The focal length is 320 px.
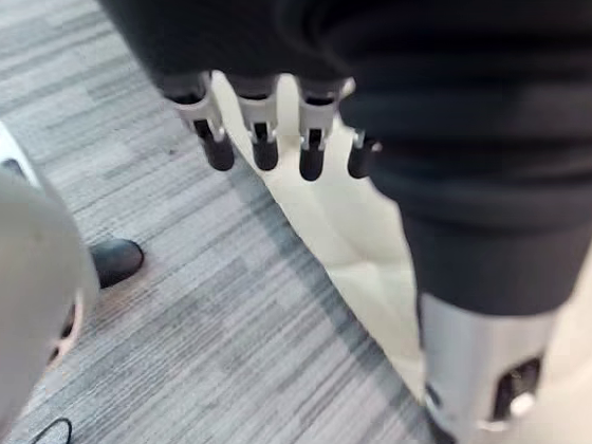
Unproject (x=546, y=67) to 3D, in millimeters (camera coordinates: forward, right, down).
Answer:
(43, 35, -21)

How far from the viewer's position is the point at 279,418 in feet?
1.94

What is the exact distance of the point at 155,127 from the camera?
2.038ft

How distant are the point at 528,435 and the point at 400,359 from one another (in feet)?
0.64

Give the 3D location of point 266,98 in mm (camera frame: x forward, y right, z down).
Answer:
(140, -12, -53)

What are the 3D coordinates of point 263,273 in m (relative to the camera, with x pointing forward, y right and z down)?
(0.637, -0.064, 0.102)

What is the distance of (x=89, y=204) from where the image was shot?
1.843ft

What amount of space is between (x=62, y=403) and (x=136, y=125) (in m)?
0.48

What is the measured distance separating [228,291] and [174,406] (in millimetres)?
207

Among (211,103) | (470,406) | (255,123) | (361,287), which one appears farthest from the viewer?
(361,287)

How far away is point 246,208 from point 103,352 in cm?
34.3

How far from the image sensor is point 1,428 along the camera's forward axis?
0.631ft

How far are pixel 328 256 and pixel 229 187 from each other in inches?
10.19

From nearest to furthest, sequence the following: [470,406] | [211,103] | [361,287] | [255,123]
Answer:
[470,406] < [211,103] < [255,123] < [361,287]

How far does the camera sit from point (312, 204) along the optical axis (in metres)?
0.45

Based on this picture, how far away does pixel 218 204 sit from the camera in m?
0.63

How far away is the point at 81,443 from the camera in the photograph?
1.618 ft

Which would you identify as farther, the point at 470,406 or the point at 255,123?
the point at 255,123

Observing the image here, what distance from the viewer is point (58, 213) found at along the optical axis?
0.711ft

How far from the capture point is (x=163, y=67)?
80 mm

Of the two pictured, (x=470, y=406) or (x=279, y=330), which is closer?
(x=470, y=406)

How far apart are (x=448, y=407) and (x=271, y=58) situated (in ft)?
0.27

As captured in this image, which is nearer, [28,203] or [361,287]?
[28,203]
